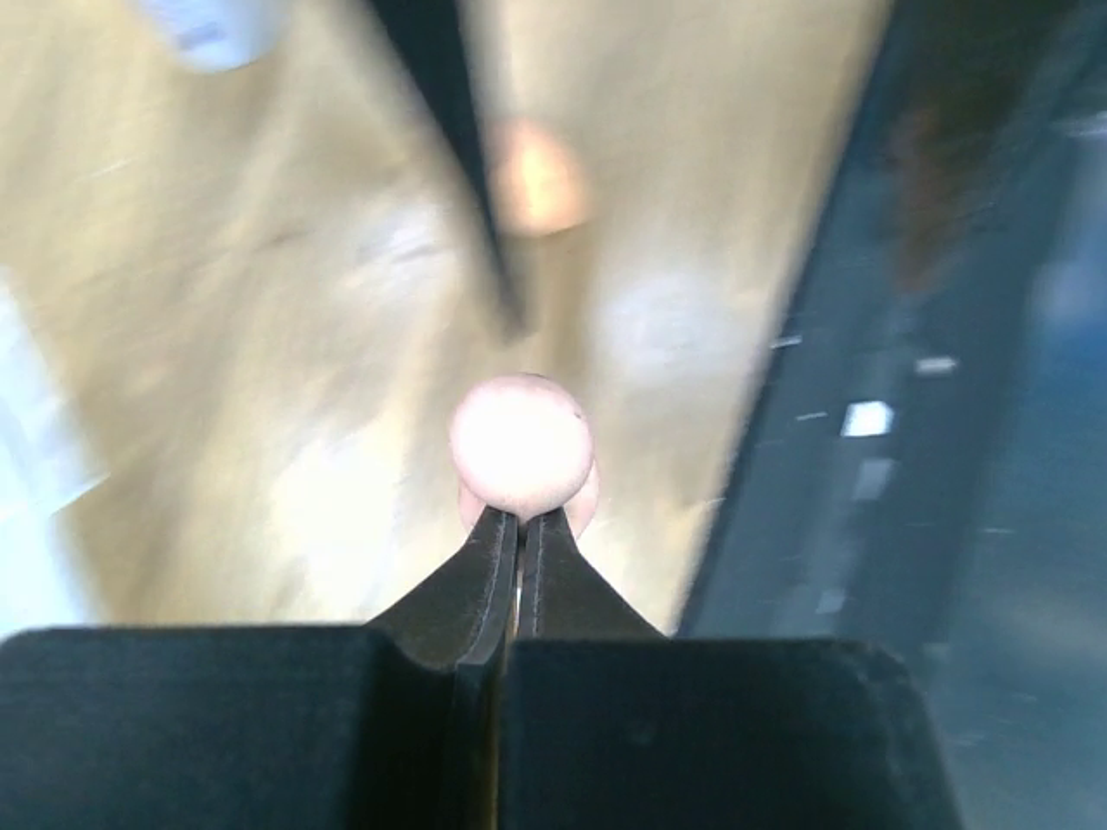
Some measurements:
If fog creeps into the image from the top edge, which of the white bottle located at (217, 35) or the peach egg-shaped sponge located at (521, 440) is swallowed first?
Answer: The white bottle
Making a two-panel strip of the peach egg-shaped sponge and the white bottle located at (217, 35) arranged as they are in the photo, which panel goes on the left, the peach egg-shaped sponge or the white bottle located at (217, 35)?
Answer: The white bottle
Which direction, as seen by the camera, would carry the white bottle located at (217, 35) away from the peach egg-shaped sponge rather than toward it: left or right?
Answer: Left
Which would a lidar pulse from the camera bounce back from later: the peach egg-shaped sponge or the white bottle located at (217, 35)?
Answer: The white bottle
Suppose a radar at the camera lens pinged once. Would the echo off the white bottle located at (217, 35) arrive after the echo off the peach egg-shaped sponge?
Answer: Yes
